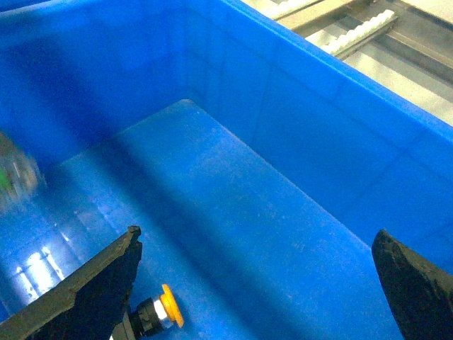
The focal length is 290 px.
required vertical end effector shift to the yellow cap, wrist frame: 5 in down
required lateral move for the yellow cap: Left
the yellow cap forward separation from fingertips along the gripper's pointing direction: 3 in
